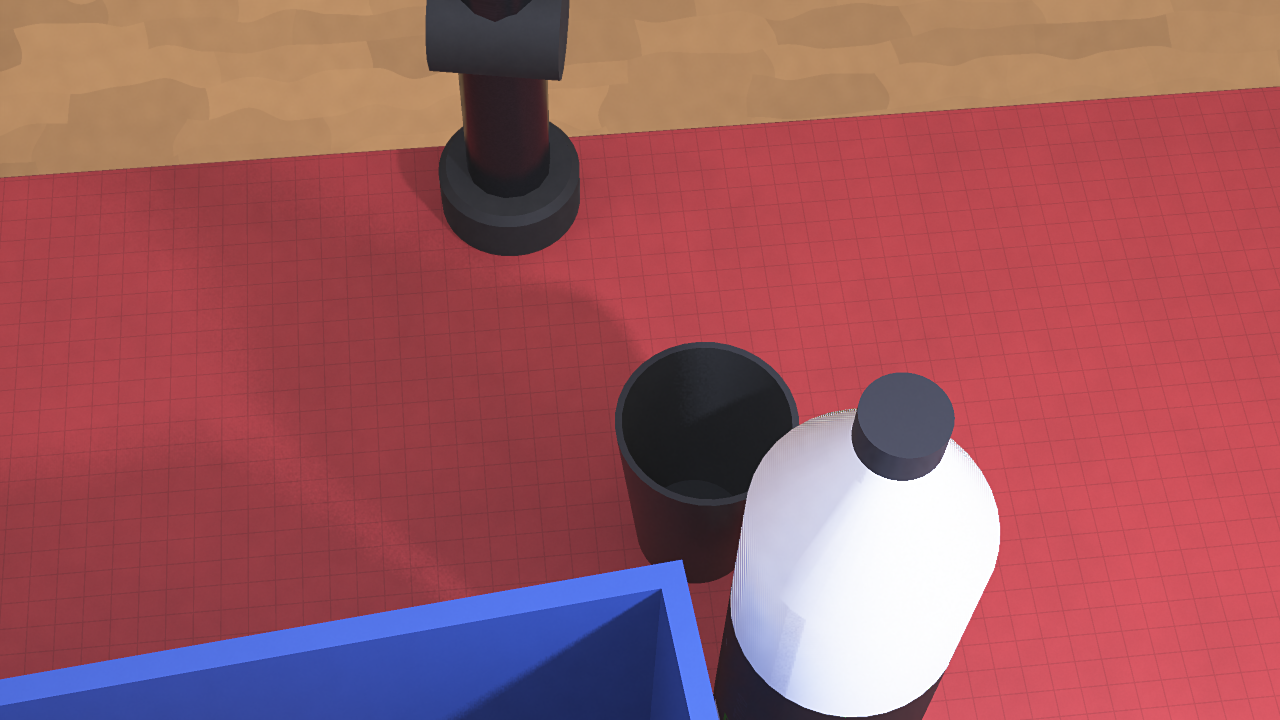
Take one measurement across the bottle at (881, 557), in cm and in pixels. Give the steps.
Physical span ≈ 8.5 cm
Endpoints: (741, 533), (989, 576)
Span in pixels = √((989 − 741)² + (576 − 533)²) = 252 px
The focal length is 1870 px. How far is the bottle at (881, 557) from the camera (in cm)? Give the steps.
Distance = focal length × physical span ÷ span in pixels = 1870 × 8.5 ÷ 252 = 63.1 cm
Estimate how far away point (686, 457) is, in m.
0.886
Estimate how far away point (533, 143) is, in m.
0.913
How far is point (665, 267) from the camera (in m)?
0.967
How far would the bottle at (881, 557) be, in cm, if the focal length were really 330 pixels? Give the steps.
Distance = focal length × physical span ÷ span in pixels = 330 × 8.5 ÷ 252 = 11.1 cm
